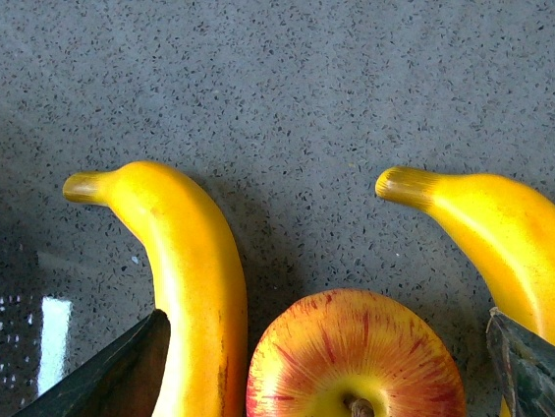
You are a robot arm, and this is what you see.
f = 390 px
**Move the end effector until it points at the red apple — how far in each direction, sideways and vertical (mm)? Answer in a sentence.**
In the wrist camera view, aligning the jaws with the red apple takes a move of 11 mm to the right and 26 mm down.

